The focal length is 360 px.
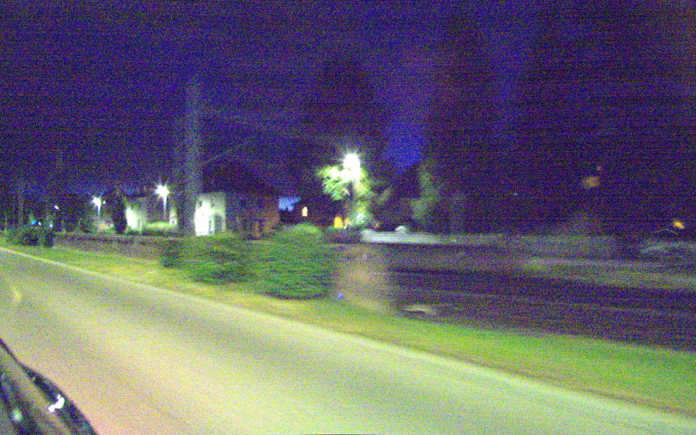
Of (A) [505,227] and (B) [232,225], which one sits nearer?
(A) [505,227]

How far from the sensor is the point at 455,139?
22364mm

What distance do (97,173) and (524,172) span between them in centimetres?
2736

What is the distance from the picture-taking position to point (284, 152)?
2709 cm

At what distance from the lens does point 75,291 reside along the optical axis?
26.6 ft

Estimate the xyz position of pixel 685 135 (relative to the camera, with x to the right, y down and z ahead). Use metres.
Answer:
(14.37, -3.31, 15.17)

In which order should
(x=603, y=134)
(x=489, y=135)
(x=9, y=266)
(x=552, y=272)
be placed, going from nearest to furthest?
1. (x=552, y=272)
2. (x=9, y=266)
3. (x=603, y=134)
4. (x=489, y=135)

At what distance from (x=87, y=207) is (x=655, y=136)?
5731 centimetres

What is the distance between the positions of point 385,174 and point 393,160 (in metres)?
1.47

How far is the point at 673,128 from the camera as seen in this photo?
51.7 feet

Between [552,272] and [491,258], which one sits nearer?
[552,272]

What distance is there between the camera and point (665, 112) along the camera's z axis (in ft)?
48.8

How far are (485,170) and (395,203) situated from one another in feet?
77.0

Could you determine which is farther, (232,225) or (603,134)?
(232,225)

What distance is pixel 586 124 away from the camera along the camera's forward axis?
18.5 meters

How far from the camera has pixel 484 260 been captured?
1347 centimetres

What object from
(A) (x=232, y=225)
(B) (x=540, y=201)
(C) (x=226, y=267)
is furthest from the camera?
(A) (x=232, y=225)

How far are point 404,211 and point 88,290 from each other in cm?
3675

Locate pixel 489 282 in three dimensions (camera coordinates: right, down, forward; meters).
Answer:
(4.76, 2.08, 11.67)

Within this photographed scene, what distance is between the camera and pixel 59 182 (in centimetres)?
2375

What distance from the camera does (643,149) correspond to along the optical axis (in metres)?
16.8

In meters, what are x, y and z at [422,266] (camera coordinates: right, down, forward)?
(3.36, 2.05, 15.11)

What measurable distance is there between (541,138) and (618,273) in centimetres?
929
